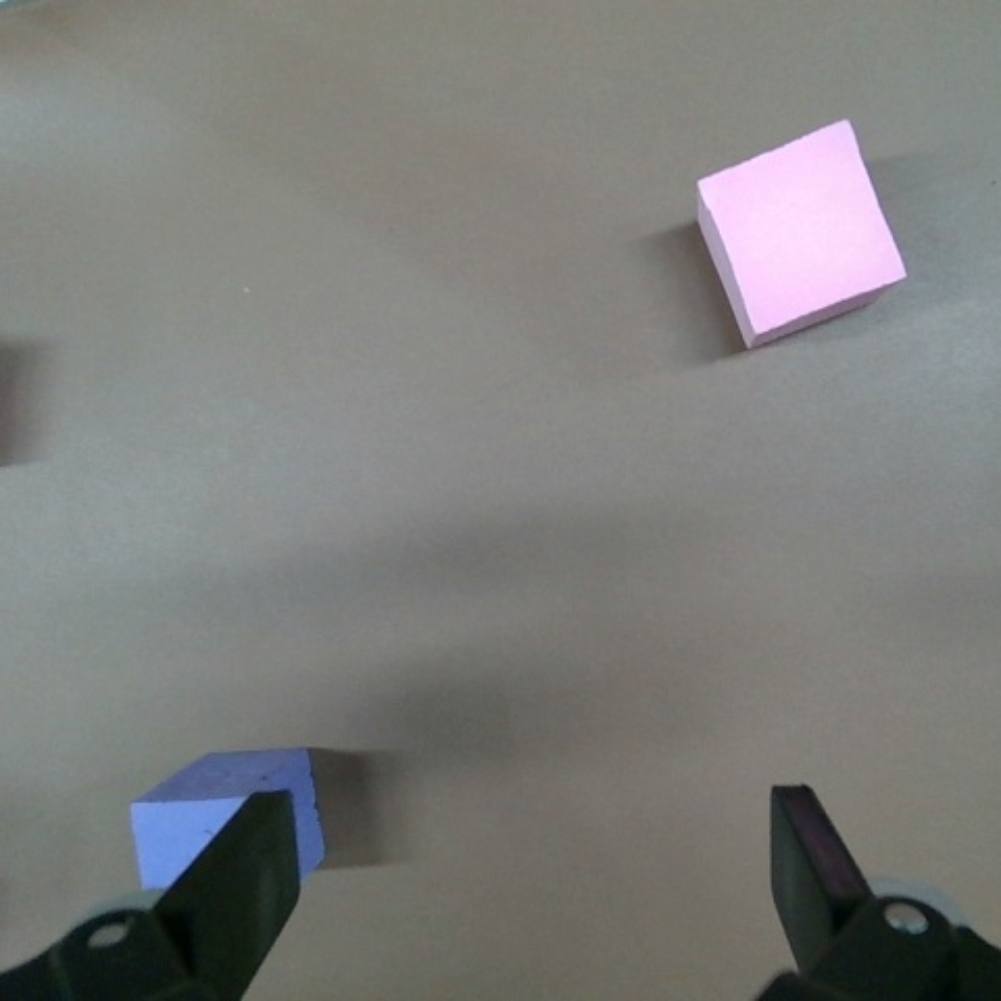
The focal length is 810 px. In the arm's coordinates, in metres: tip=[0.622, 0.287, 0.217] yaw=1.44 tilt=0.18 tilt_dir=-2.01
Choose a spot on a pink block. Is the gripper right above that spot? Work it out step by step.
Pink block: at (801, 226)
Going straight down, the gripper lands at: (640, 601)
Offset right in the picture ≈ 0.067 m
Offset up in the picture ≈ 0.154 m
Picture right, in the arm's axes = (cos(yaw), sin(yaw)) = (cos(1.44), sin(1.44)) = (0.130, 0.991)
Picture up, in the arm's axes = (-sin(yaw), cos(yaw)) = (-0.991, 0.130)
Move = offset right * picture right + offset up * picture up = 0.067 * (0.130, 0.991) + 0.154 * (-0.991, 0.130) = (-0.144, 0.086) m
New position = tip + move = (0.622, 0.287) + (-0.144, 0.086) = (0.478, 0.373) m
Distance to move = sqrt((-0.144)^2 + 0.086^2) = 0.168 m
Lined up (within 0.02 m)? 0.168 >= 0.02, so no
